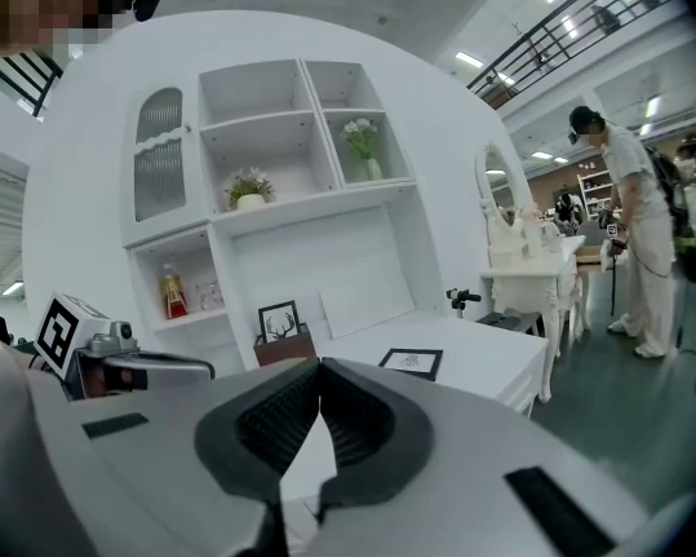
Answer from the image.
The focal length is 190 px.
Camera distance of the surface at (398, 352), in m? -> It's 0.550 metres away.
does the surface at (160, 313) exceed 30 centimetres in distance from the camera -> Yes.
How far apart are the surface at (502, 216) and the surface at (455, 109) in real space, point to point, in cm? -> Straight line: 85.8 centimetres.
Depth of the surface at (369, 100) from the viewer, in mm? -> I'd estimate 649 millimetres.
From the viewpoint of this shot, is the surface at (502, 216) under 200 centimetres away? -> Yes.
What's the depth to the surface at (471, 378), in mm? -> About 376 millimetres from the camera.
